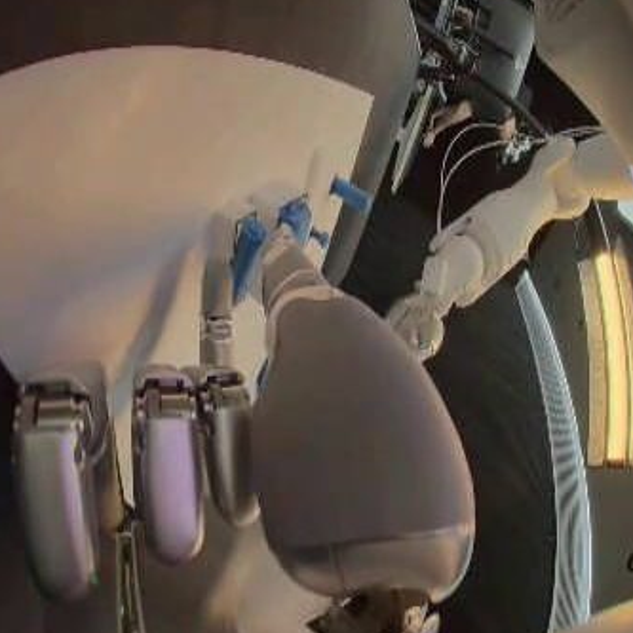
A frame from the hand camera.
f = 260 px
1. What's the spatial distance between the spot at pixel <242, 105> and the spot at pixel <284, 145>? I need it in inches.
2.1in
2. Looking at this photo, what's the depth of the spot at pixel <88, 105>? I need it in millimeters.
45mm
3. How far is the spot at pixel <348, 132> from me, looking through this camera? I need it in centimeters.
26.6cm
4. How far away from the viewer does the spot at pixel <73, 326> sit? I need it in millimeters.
66mm
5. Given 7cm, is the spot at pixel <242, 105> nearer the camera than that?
no
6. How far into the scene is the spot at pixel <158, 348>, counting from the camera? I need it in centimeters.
12.3cm
